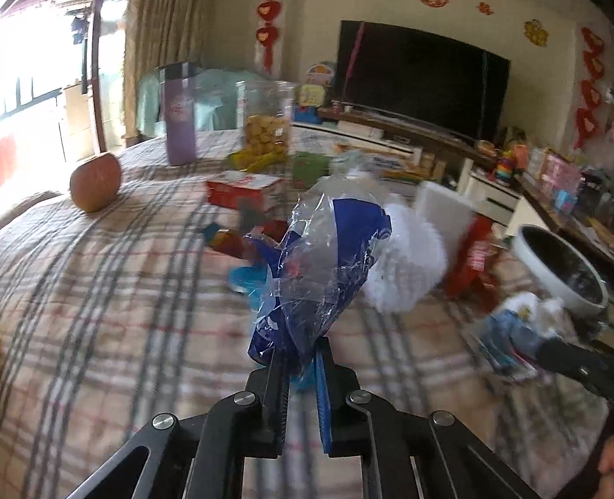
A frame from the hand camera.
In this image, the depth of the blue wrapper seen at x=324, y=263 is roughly 12.8 cm.
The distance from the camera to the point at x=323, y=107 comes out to 180.9 cm.
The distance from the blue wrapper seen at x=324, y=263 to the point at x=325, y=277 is 0.7 cm.
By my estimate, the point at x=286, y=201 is 33.5 cm from the camera.
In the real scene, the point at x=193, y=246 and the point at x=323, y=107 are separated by 191.1 cm, point to point.
